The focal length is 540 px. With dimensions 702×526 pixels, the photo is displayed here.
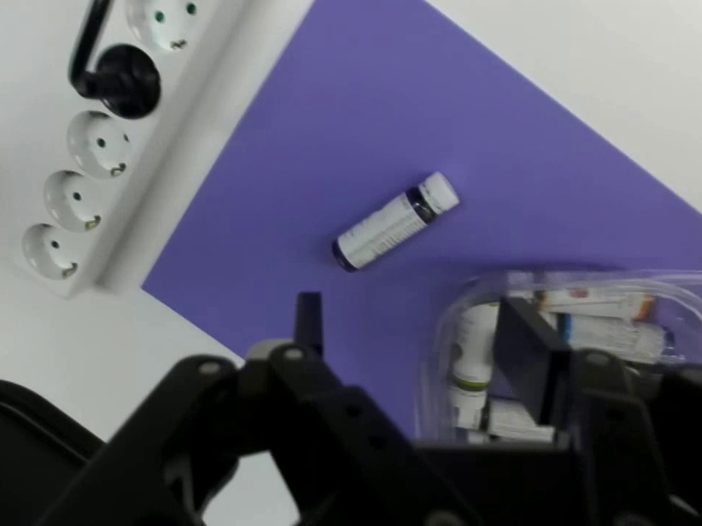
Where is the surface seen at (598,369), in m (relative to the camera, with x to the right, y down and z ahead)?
(0.055, 0.024, 0.124)

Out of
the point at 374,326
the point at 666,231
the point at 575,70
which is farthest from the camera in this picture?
the point at 374,326

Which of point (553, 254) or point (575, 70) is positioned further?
point (553, 254)

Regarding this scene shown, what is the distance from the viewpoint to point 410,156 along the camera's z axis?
32.3 centimetres

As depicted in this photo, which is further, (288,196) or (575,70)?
(288,196)

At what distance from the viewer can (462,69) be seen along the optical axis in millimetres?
301

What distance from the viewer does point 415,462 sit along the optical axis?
82 mm

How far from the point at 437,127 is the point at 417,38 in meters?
0.050

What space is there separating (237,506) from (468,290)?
282mm

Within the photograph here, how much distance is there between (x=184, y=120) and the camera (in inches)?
13.03

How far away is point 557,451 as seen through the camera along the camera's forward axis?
98mm

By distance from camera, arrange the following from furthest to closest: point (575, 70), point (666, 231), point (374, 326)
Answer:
point (374, 326), point (666, 231), point (575, 70)

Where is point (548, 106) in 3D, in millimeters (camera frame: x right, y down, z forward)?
(108, -86, 303)

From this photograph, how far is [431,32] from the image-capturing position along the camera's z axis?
0.972ft

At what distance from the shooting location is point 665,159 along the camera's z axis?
30.7 centimetres

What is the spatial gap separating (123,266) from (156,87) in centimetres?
15.0

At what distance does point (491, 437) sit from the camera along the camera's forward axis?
14.56 inches

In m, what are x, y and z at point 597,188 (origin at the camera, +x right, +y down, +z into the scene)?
(0.140, -0.043, 0.317)

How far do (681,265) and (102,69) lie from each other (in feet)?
1.108

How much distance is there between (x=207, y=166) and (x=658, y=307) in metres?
0.286

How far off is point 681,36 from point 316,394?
0.286m

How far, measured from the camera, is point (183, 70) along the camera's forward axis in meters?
0.284

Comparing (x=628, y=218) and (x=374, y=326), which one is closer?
(x=628, y=218)
